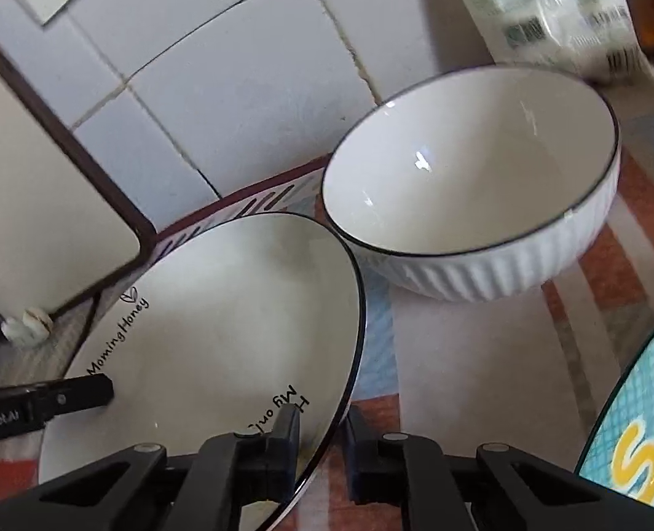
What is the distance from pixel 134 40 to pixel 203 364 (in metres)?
0.232

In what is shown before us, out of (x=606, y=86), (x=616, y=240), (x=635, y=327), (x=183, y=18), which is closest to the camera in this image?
(x=635, y=327)

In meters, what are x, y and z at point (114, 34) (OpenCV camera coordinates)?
(-0.148, -0.169, 0.272)

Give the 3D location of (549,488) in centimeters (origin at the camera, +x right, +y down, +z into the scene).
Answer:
(4.2, 4.1, 7.1)

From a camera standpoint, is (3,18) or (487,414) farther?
(3,18)

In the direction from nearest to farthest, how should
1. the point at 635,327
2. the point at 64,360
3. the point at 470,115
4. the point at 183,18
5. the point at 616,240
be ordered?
1. the point at 635,327
2. the point at 616,240
3. the point at 470,115
4. the point at 183,18
5. the point at 64,360

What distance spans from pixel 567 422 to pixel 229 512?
11.9 cm

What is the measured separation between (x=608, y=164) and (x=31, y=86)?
0.350 m

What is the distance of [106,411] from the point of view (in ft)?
0.697

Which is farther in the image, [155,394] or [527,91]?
[155,394]

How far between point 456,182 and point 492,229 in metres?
0.028

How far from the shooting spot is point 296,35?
0.281 metres

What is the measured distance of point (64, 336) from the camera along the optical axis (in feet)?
1.215

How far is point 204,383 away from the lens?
207 millimetres

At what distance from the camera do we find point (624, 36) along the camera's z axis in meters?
0.203

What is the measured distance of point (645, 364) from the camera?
0.331 feet

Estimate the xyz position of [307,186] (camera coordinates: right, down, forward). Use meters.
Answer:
(-0.013, -0.054, 0.314)

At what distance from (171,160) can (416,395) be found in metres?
0.276

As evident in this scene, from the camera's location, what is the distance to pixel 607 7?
200 millimetres

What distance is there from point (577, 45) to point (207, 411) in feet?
0.906

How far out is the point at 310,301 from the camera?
0.200m

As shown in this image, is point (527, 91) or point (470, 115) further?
point (470, 115)

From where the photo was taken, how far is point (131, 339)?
0.239 meters
